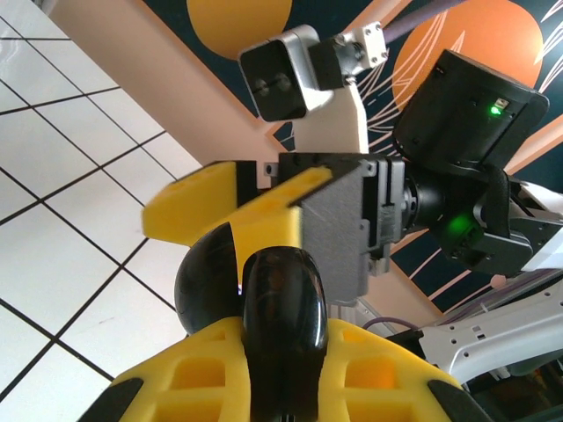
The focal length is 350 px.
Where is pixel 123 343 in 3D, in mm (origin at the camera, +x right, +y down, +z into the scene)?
(-142, 118, 313)

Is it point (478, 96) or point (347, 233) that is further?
point (478, 96)

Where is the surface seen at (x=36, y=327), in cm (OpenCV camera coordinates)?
(-19.1, 9.0, 27.0)

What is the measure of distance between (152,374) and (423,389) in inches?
1.96

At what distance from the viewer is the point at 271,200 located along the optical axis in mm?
137

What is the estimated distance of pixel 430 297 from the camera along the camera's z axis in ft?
2.450

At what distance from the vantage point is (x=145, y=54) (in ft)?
2.031

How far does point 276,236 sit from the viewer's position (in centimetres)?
12.3

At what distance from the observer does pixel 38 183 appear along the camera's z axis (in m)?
0.348

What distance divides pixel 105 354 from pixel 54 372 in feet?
0.132

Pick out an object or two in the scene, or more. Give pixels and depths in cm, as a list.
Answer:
- glossy black charging case [282, 302]: 7.4 cm

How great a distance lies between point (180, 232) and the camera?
0.186 meters

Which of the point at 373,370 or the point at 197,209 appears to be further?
the point at 197,209

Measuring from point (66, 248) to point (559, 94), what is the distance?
730 millimetres

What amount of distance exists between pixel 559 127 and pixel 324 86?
0.590 metres

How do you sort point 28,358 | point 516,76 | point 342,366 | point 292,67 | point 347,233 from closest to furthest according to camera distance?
point 342,366 < point 347,233 < point 292,67 < point 28,358 < point 516,76

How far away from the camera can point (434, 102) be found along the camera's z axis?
0.205 metres

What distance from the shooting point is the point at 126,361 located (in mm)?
305
